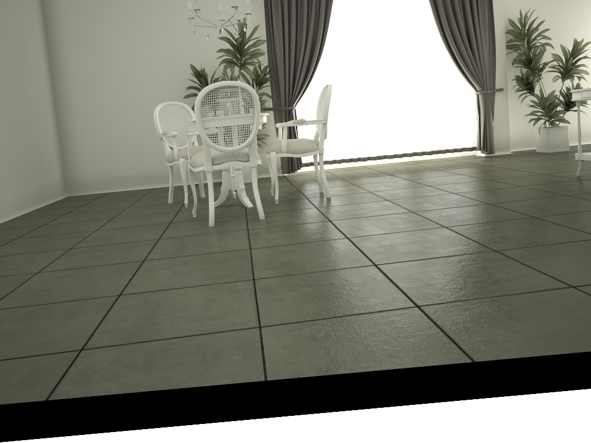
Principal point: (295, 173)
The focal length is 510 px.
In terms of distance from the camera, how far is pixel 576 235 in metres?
2.68

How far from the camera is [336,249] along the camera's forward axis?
282 centimetres

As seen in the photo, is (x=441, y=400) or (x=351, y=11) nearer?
(x=441, y=400)

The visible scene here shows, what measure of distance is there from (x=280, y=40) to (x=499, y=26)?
3.26 m

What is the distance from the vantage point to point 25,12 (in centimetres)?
610

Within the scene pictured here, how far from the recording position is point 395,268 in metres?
2.38

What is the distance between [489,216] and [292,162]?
3.88 metres

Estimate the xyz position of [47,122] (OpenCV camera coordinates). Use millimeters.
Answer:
(-3155, -645, 6470)

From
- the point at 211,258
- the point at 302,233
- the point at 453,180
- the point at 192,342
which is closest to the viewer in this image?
the point at 192,342

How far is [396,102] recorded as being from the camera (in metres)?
7.27

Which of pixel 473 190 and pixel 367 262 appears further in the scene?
pixel 473 190

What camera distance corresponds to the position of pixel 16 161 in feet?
18.0

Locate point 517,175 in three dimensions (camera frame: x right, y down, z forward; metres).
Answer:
(2.27, 0.02, 5.20)

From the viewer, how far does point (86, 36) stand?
6793mm

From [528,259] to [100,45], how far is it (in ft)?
20.2

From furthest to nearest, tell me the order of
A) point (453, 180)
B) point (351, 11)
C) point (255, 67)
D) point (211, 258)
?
point (351, 11), point (255, 67), point (453, 180), point (211, 258)

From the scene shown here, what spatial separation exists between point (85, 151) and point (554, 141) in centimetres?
651

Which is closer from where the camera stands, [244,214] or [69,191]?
[244,214]

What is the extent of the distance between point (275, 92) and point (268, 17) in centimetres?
101

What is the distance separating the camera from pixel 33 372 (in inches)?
63.3

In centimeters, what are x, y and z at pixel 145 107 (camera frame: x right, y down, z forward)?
(-205, -90, 696)

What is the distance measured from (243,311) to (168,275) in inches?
29.3

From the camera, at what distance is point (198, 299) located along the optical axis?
218 cm
